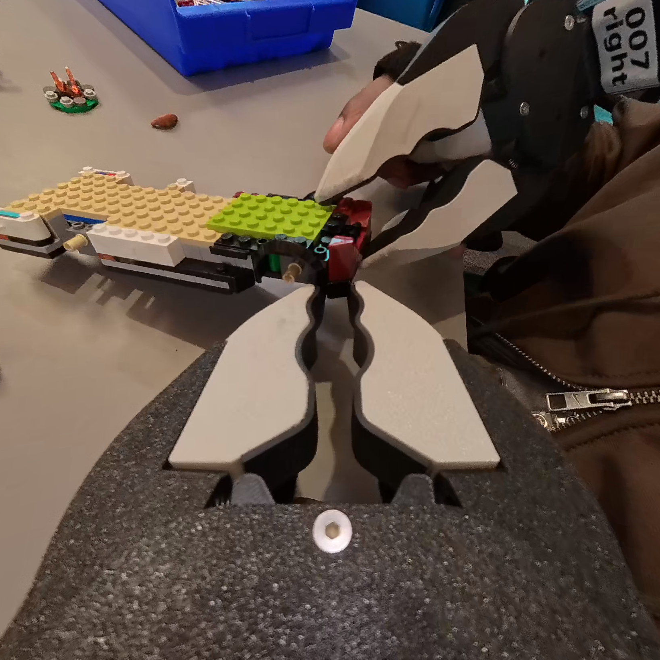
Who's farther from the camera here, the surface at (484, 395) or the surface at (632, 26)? The surface at (632, 26).
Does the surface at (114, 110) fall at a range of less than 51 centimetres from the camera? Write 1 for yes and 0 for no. 1
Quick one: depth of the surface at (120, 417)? 15.3 centimetres.
